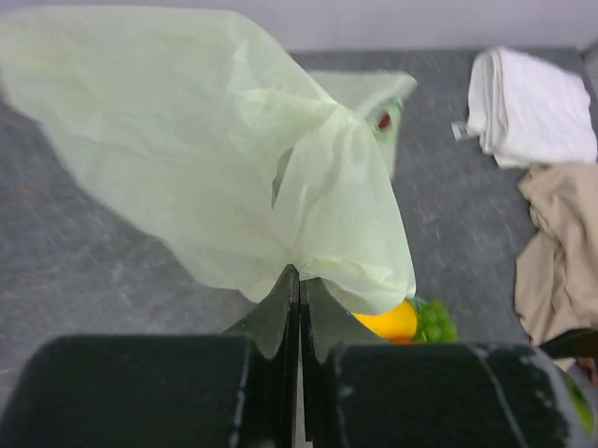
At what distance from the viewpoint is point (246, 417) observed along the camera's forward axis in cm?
3.7

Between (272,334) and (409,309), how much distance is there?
0.42 metres

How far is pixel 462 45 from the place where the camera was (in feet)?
2.19

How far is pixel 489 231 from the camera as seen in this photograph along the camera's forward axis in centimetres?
59.0

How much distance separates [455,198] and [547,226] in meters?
0.16

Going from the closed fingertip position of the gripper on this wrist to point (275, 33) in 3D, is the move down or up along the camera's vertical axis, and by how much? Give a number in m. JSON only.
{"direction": "up", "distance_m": 0.298}

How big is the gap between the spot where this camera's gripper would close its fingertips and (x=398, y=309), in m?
0.33

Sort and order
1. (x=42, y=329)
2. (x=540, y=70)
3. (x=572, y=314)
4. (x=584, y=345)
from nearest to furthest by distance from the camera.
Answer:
(x=584, y=345) → (x=42, y=329) → (x=572, y=314) → (x=540, y=70)

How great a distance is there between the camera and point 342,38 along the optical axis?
576mm

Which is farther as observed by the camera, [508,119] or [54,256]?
[508,119]

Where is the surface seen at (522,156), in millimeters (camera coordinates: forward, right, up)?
(603, 363, 114)

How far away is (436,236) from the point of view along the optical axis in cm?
56.1

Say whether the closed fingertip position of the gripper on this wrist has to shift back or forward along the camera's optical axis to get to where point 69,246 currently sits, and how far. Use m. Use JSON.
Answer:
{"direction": "forward", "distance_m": 0.279}

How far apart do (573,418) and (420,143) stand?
60.7 centimetres

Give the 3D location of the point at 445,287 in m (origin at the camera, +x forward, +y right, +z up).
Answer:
(0.545, 0.210, -0.094)

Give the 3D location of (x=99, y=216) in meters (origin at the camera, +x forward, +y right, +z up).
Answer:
(0.444, -0.250, 0.011)

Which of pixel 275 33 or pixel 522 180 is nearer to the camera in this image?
pixel 275 33

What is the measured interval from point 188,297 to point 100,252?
0.382 feet

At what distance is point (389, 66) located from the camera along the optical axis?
2.014ft

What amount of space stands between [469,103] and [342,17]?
10.64 inches

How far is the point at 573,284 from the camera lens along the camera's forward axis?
0.58 metres

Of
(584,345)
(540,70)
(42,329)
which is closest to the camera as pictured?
(584,345)

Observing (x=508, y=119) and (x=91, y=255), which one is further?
(x=508, y=119)

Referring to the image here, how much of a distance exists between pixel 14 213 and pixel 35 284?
0.287 ft

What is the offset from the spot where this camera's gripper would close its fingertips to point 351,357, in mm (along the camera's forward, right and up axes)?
(-115, 6, 6)

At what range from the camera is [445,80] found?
640 mm

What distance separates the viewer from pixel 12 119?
44.3 centimetres
